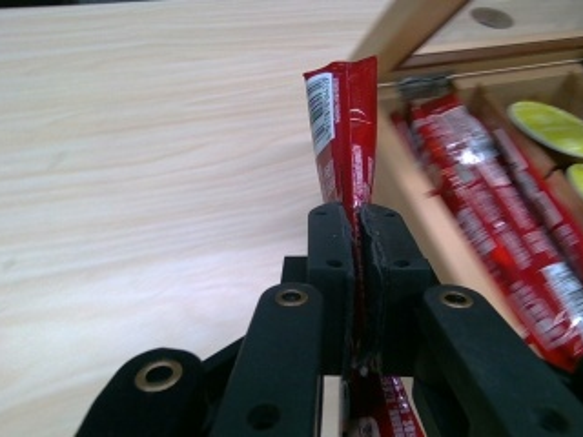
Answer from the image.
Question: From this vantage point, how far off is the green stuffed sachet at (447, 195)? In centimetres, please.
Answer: Can't see any green stuffed sachet.

Question: What's the 3D distance the surface at (552, 55) to the surface at (168, 133)? In centimetres, please.
Answer: 26 centimeters.

